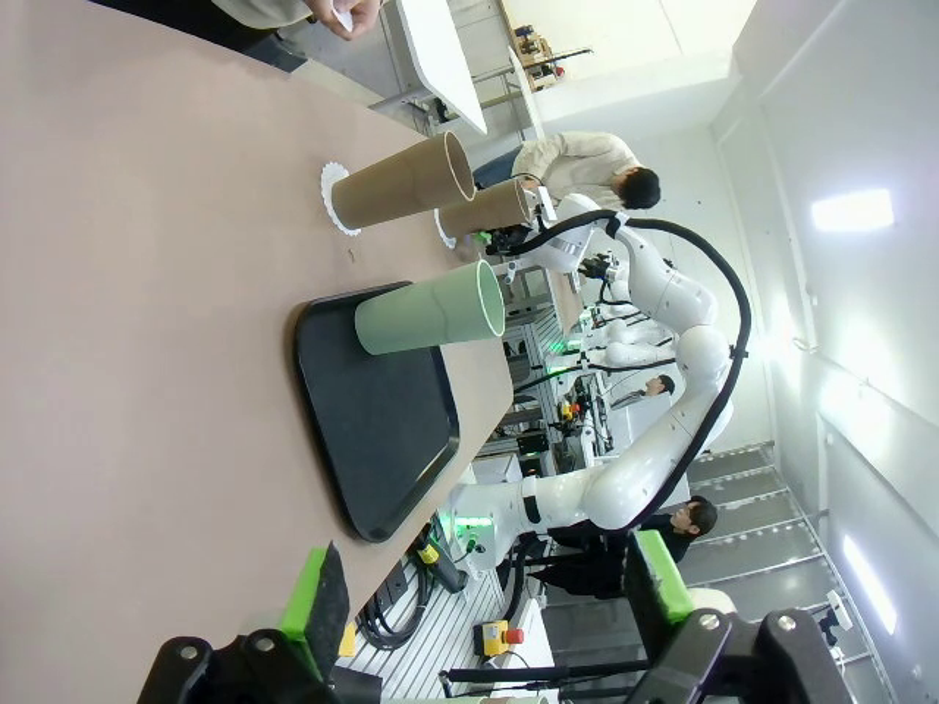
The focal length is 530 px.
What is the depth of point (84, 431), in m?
0.27
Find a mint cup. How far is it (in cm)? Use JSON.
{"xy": [458, 307], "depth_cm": 54.8}
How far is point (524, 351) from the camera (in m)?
2.66
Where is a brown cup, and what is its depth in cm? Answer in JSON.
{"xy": [426, 176], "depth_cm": 55.9}
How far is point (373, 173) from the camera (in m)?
0.59
